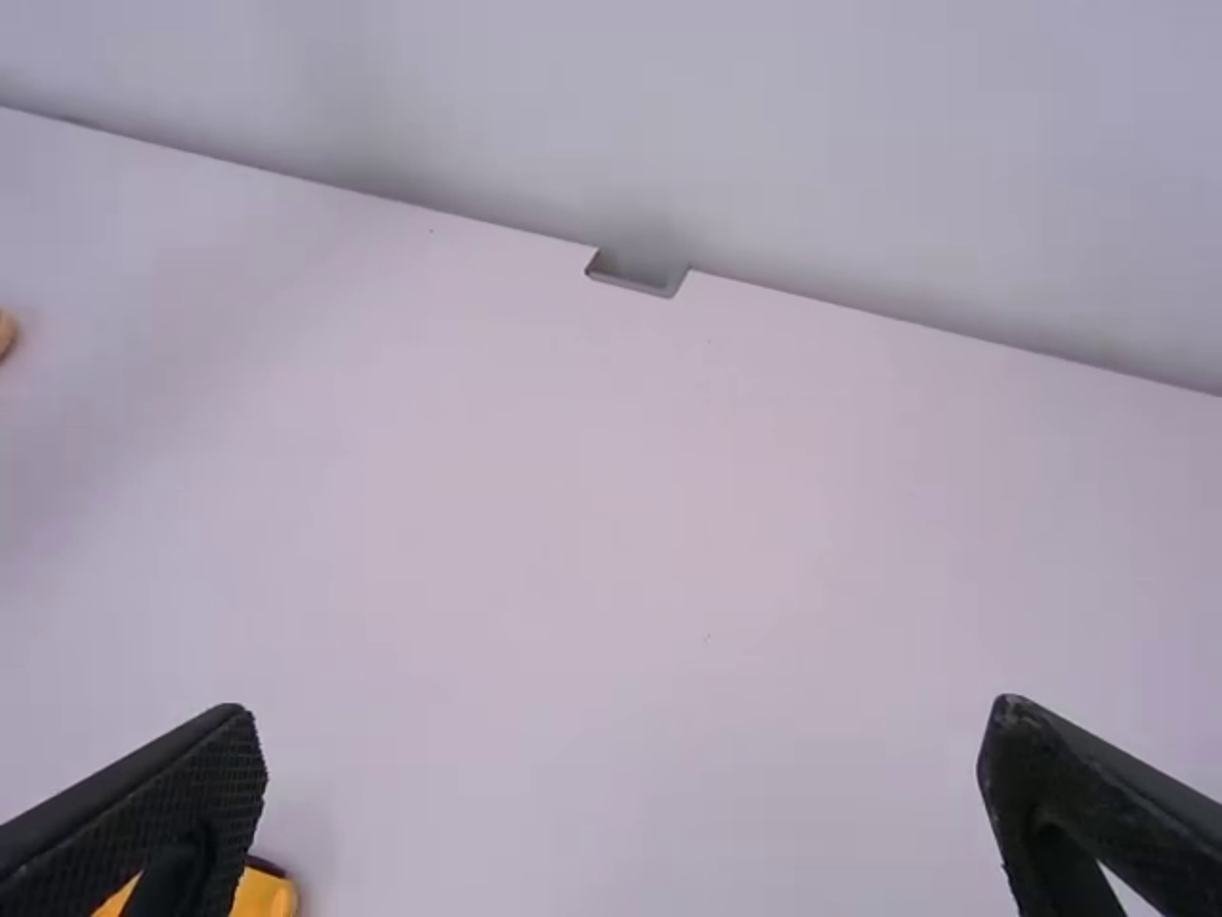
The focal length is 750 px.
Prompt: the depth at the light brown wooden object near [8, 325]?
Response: 491 mm

